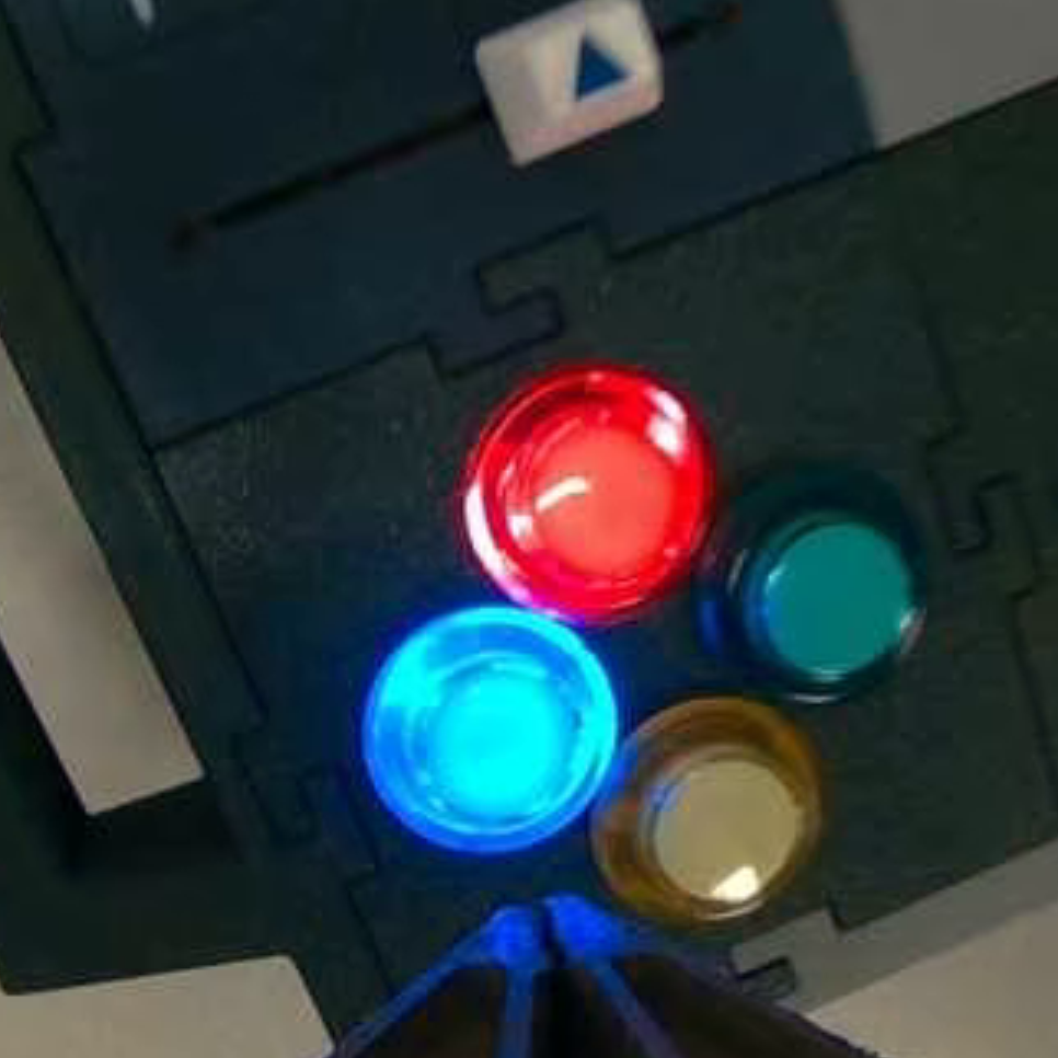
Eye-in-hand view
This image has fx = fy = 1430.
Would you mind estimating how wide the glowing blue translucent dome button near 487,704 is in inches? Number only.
1.3
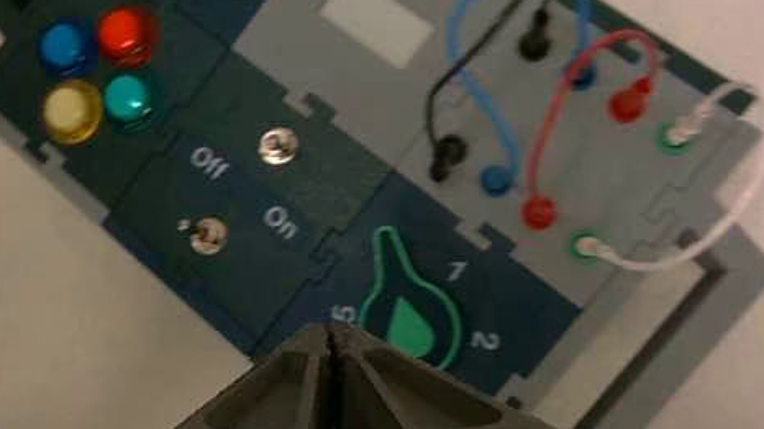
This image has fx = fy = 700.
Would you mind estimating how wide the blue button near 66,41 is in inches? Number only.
1.1
